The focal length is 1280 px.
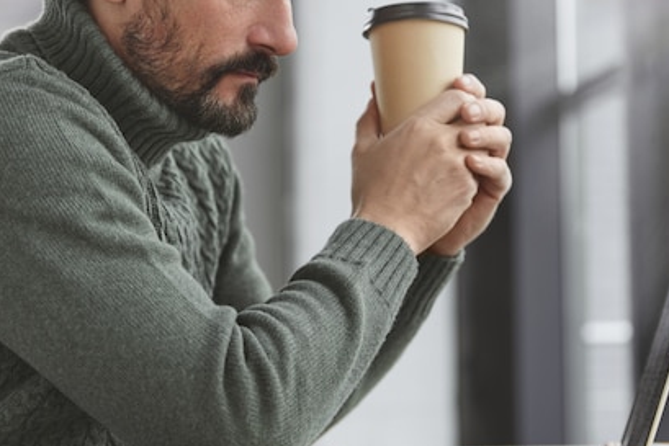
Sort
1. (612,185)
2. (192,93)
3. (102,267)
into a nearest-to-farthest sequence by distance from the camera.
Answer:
1. (102,267)
2. (192,93)
3. (612,185)

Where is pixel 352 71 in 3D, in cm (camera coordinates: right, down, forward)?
(4, -30, 255)

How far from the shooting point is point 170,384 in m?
0.87

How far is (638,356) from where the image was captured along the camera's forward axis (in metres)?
2.14

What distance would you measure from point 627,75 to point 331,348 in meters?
1.33

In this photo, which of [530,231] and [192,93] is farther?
[530,231]

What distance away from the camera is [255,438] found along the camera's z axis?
2.93 feet

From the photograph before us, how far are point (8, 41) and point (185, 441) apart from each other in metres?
0.50

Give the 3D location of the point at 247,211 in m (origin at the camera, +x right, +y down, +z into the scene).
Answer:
(-0.17, -0.02, 2.47)

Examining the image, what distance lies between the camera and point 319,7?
8.48 ft

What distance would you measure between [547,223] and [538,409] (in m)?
0.34

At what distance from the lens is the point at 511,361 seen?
2.39 metres

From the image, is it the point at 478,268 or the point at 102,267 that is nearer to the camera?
the point at 102,267

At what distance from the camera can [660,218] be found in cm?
210

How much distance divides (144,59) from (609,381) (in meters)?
1.35

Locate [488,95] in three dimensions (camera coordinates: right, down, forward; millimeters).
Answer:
(280, -233, 2350)

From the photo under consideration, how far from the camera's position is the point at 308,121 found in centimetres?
249

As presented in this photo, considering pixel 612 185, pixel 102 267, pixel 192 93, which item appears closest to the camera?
pixel 102 267

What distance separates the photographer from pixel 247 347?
0.91 meters

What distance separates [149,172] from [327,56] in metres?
1.35

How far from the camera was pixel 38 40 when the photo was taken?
1199 millimetres

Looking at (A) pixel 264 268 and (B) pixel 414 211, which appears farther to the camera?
(A) pixel 264 268

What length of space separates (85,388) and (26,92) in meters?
0.25
